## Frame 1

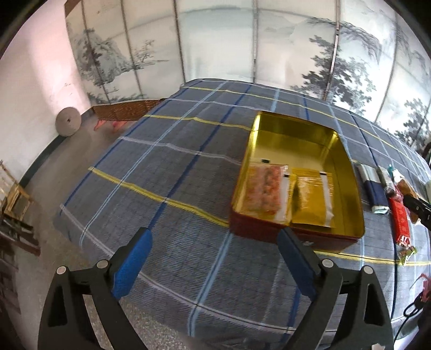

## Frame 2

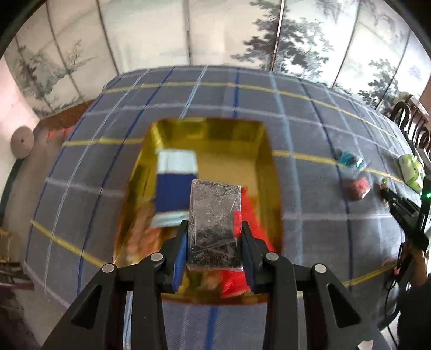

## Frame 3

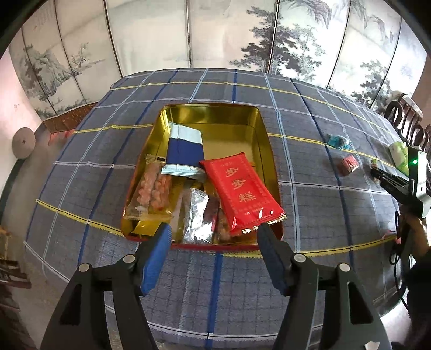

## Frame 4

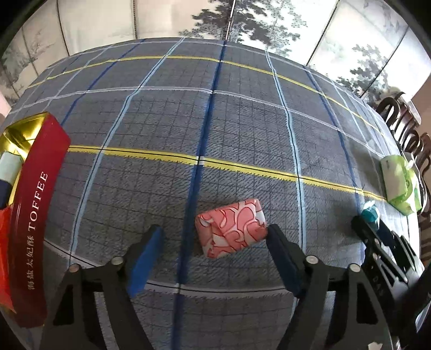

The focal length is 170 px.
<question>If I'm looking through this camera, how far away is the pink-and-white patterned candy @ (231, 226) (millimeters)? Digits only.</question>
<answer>104</answer>
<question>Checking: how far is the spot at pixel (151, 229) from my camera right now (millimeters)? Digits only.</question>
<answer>99</answer>
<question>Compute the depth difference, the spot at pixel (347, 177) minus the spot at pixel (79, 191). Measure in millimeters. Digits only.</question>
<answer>53</answer>
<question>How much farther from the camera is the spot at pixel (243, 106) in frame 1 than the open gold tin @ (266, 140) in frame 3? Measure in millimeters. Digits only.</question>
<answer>183</answer>
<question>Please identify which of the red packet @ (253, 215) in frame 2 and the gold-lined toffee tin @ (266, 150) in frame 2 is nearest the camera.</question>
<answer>red packet</answer>
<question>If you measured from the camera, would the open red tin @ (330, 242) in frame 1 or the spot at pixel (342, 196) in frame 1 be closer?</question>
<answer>open red tin @ (330, 242) in frame 1</answer>
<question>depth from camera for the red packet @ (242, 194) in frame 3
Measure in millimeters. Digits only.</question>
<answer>170</answer>
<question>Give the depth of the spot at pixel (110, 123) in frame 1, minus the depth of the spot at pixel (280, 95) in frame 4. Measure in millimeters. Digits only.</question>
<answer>1536</answer>
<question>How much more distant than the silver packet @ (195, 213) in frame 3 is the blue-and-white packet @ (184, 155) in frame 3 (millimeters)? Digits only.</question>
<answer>48</answer>
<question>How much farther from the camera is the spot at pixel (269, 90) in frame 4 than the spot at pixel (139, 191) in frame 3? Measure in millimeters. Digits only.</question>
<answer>34</answer>
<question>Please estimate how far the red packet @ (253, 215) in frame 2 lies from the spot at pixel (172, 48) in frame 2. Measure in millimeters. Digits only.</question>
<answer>1033</answer>
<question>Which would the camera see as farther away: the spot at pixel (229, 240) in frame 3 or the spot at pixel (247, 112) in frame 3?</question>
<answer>spot at pixel (247, 112) in frame 3</answer>
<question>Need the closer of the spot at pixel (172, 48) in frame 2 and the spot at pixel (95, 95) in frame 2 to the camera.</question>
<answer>spot at pixel (172, 48) in frame 2</answer>
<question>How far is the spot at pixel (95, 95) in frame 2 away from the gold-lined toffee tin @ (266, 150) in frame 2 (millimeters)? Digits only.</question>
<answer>1420</answer>
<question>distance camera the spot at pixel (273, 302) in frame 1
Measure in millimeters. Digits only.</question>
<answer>139</answer>
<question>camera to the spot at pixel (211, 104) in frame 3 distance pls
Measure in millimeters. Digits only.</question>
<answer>275</answer>
